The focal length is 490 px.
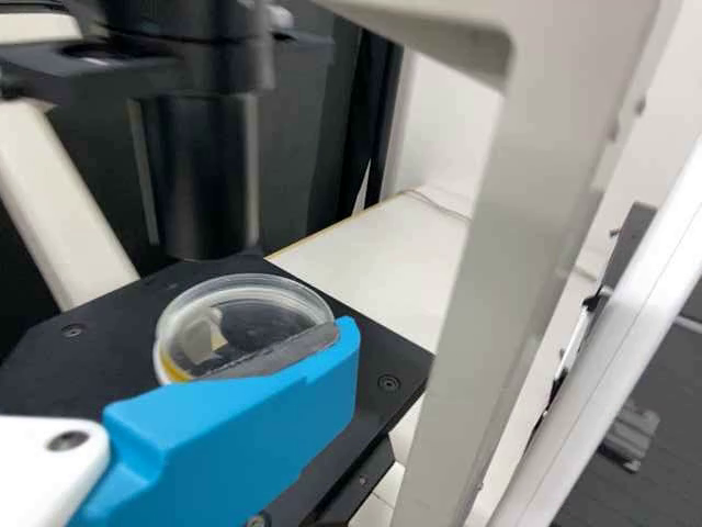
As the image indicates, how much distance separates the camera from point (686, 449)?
0.304m

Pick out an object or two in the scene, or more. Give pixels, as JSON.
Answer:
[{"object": "dish", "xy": [245, 288]}]

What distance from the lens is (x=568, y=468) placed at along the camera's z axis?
0.206m

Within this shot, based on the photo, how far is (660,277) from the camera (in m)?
0.182

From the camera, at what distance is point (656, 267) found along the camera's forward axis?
0.600 ft

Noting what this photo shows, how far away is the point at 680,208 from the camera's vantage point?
0.581 ft

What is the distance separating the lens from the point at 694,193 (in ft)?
0.570
